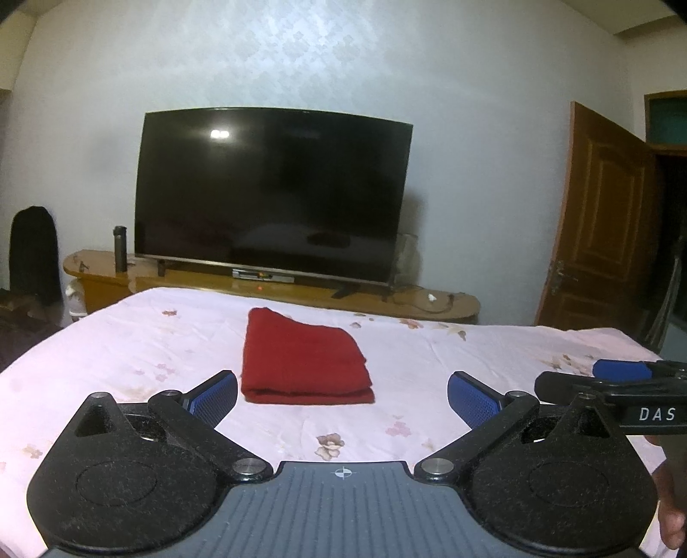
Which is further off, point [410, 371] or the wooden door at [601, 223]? The wooden door at [601, 223]
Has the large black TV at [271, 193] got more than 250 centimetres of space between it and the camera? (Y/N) N
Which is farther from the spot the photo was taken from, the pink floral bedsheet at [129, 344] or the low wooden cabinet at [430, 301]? The low wooden cabinet
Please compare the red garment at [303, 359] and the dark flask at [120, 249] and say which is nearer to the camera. The red garment
